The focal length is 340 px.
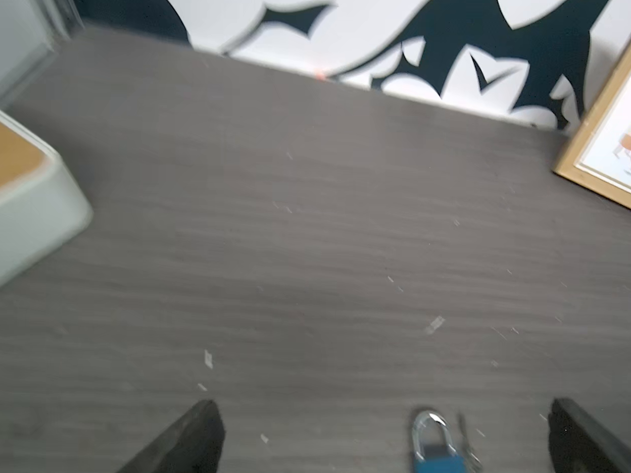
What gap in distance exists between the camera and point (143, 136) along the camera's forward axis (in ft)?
1.28

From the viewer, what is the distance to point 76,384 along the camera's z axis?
0.26 meters

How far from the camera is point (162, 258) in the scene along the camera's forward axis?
0.32 meters

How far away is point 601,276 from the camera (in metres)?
0.34

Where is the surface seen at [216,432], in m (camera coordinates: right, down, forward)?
(-0.026, 0.051, 0.103)

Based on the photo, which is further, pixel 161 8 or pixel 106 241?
pixel 161 8

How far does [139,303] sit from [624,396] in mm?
430

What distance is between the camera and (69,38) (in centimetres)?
46.3

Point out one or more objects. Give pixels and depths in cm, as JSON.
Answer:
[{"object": "small silver key", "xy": [467, 450], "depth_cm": 24.6}]

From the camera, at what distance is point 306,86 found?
471 millimetres

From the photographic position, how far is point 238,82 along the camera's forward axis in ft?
1.50

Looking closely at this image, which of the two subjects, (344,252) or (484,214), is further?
(484,214)

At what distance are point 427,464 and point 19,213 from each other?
324 millimetres

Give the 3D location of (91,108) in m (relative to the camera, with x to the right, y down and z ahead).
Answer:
(-0.225, -0.125, 0.402)

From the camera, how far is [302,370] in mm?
272

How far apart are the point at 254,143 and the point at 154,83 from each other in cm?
14.1

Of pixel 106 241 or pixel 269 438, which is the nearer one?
pixel 269 438

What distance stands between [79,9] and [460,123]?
1.779ft
